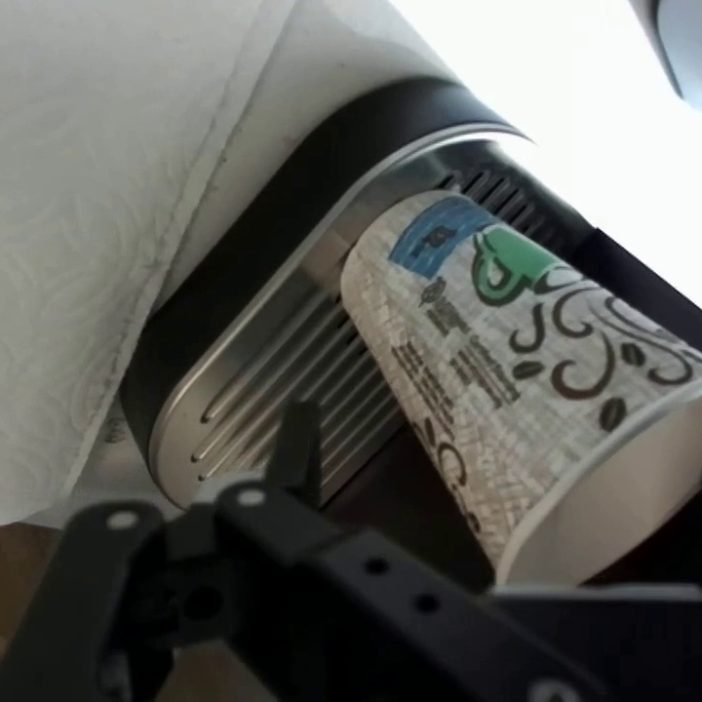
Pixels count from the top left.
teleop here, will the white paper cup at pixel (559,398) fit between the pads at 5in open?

yes

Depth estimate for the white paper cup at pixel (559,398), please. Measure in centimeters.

17.4

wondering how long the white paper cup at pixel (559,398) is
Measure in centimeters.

12.2

